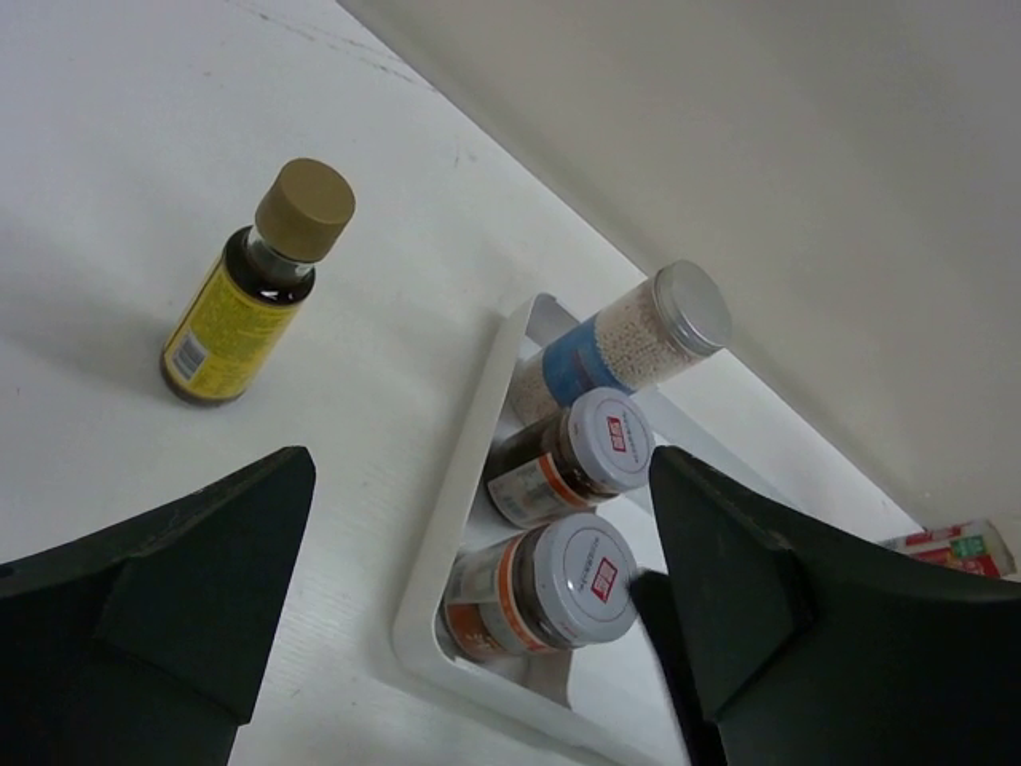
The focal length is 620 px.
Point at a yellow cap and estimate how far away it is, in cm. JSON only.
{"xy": [307, 208], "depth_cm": 21.2}
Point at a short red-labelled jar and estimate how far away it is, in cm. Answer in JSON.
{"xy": [544, 591], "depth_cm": 28.4}
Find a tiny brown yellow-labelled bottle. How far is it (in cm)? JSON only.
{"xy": [260, 280], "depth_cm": 24.0}
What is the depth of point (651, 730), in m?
0.40
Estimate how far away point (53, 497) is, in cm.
25.9
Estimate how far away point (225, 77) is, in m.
0.41
